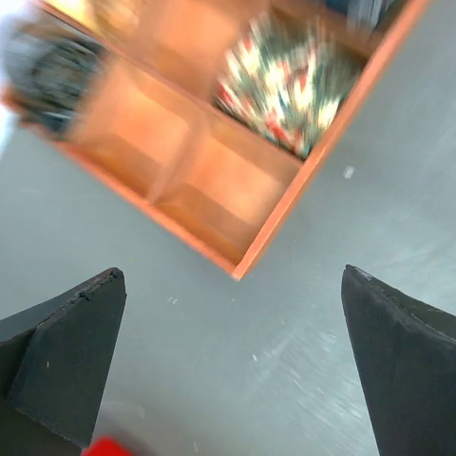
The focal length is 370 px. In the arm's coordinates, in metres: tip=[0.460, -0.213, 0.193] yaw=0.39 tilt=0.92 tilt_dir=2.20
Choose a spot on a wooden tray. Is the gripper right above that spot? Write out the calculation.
Wooden tray: at (208, 180)
Spot straight below the gripper: (294, 253)
Gap right in the image ≈ -0.072 m
Gap up in the image ≈ 0.063 m
Image right, in the arm's axes = (cos(yaw), sin(yaw)) = (cos(0.39), sin(0.39)) = (0.925, 0.380)
Image up, in the arm's axes = (-sin(yaw), cos(yaw)) = (-0.380, 0.925)
Move = gap right · image right + gap up · image up = -0.072 · (0.925, 0.380) + 0.063 · (-0.380, 0.925) = (-0.091, 0.031) m
Goal = tip + move = (0.460, -0.213) + (-0.091, 0.031) = (0.369, -0.182) m
Distance to move = √((-0.091)² + 0.031²) = 0.096 m
Lined up (within 0.02 m)? 0.096 ≥ 0.02, so no
